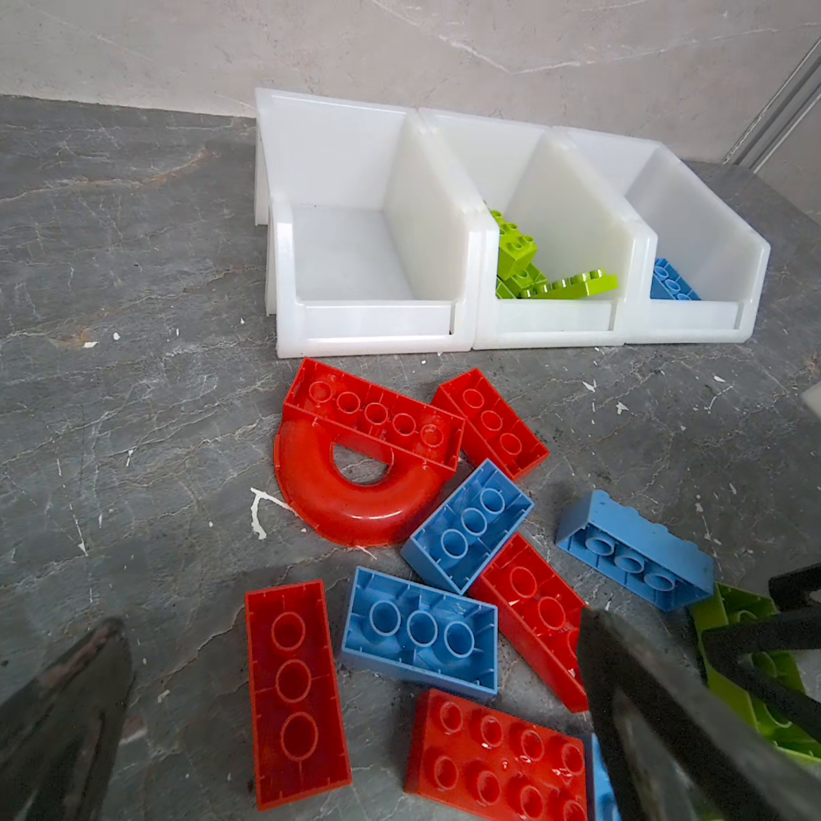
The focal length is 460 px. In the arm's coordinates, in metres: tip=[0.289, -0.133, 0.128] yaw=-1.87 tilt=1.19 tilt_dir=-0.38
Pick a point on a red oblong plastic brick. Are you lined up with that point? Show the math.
Red oblong plastic brick: at (300, 745)
Where the gripper would land if it went straight down: (308, 727)
Gap right in the picture: about -0.002 m
Gap up in the picture: about -0.005 m
Picture right, in the arm's axes = (cos(yaw), sin(yaw)) = (cos(-1.87), sin(-1.87)) = (-0.295, -0.956)
Picture up, in the arm's axes = (-sin(yaw), cos(yaw)) = (0.956, -0.295)
Move = gap right * picture right + gap up * picture up = -0.002 * (-0.295, -0.956) + (-0.005) * (0.956, -0.295) = (-0.004, 0.003) m
Goal = tip + move = (0.289, -0.133) + (-0.004, 0.003) = (0.285, -0.130) m
Distance to move = sqrt((-0.004)^2 + 0.003^2) = 0.005 m
Lined up (within 0.02 m)? 0.005 < 0.02, so yes
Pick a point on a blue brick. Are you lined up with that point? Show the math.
Blue brick: at (418, 634)
Where the gripper would land if it went straight down: (308, 727)
Gap right in the picture: about 0.047 m
Gap up in the picture: about 0.032 m
Picture right, in the arm's axes = (cos(yaw), sin(yaw)) = (cos(-1.87), sin(-1.87)) = (-0.295, -0.956)
Picture up, in the arm's axes = (-sin(yaw), cos(yaw)) = (0.956, -0.295)
Move = gap right * picture right + gap up * picture up = 0.047 * (-0.295, -0.956) + 0.032 * (0.956, -0.295) = (0.017, -0.054) m
Goal = tip + move = (0.289, -0.133) + (0.017, -0.054) = (0.306, -0.187) m
Distance to move = sqrt(0.017^2 + (-0.054)^2) = 0.057 m
Lined up (within 0.02 m)? 0.057 >= 0.02, so no
